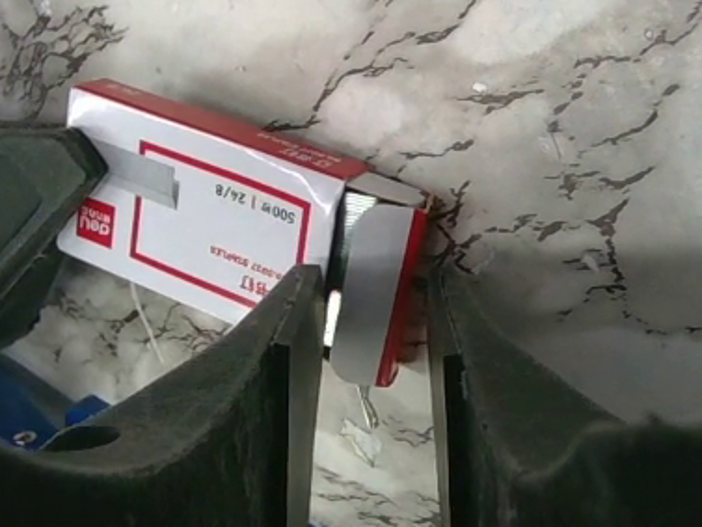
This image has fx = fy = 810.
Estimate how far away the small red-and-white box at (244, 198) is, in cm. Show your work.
Physical size ≈ 4.0 cm
Edges: (207, 312), (267, 133)
Size in the image = √((267 − 207)² + (312 − 133)²) = 189 px
Depth = focal length × physical size / size in the image = 810 × 4.0 / 189 = 17.1 cm
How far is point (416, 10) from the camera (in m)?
0.15
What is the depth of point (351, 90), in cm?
15.9
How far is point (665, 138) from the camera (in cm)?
12.2
